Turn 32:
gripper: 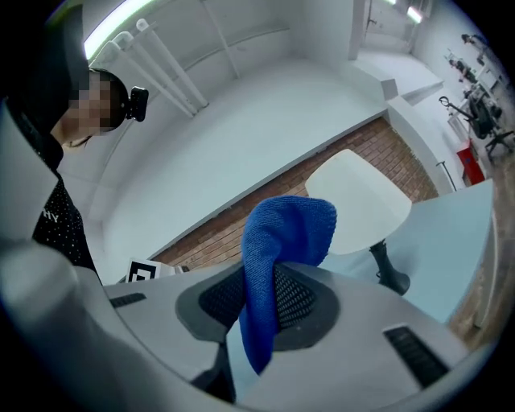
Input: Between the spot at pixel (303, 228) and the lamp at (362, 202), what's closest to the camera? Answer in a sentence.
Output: The spot at pixel (303, 228) and the lamp at (362, 202) differ in depth, and the closer of them is the spot at pixel (303, 228).
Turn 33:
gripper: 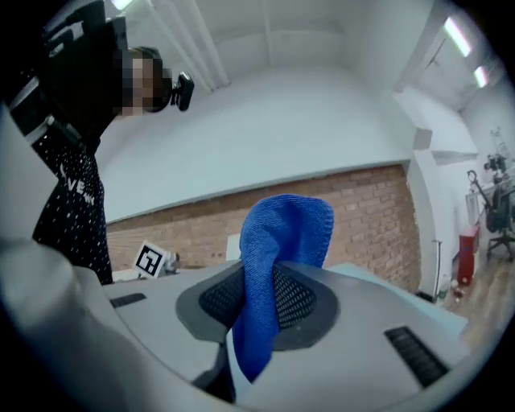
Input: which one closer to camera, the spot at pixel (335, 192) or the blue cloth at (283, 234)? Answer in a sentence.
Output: Weighing the spot at pixel (335, 192) against the blue cloth at (283, 234) for camera distance, the nearer is the blue cloth at (283, 234).
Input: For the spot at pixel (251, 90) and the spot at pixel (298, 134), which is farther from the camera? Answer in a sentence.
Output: Given the spot at pixel (251, 90) and the spot at pixel (298, 134), the farther one from the lens is the spot at pixel (251, 90).
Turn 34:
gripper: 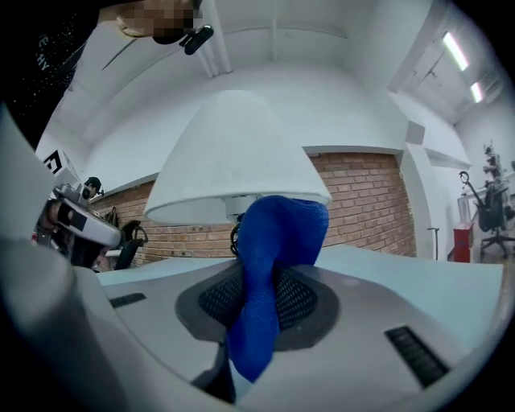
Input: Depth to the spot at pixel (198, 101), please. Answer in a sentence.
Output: From the lens, the spot at pixel (198, 101) is about 990 mm away.
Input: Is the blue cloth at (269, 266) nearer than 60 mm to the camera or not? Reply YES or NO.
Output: NO.
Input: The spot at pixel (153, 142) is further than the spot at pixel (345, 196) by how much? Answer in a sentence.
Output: Compared with the spot at pixel (345, 196), the spot at pixel (153, 142) is farther from the lens by 132 mm.
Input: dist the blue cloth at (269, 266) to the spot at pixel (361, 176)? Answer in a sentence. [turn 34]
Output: distance from the blue cloth at (269, 266) to the spot at pixel (361, 176) is roughly 1124 mm
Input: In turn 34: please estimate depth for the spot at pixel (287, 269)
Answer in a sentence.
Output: The distance between the lens and the spot at pixel (287, 269) is 87 mm.
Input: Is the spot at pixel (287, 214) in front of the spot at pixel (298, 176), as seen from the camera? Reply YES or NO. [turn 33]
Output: YES.
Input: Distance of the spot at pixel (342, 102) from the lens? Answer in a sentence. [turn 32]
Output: The spot at pixel (342, 102) is at a depth of 861 mm.
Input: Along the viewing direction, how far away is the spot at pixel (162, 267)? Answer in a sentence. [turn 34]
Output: The depth at the spot at pixel (162, 267) is 527 mm.
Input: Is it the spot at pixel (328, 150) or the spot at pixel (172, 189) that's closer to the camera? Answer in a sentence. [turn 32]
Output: Out of the spot at pixel (328, 150) and the spot at pixel (172, 189), closest to the camera is the spot at pixel (328, 150).
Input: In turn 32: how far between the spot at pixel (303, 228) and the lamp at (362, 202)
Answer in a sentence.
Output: distance from the spot at pixel (303, 228) to the lamp at (362, 202) is roughly 158 mm
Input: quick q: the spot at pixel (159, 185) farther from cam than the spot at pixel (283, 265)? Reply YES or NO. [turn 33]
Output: YES.
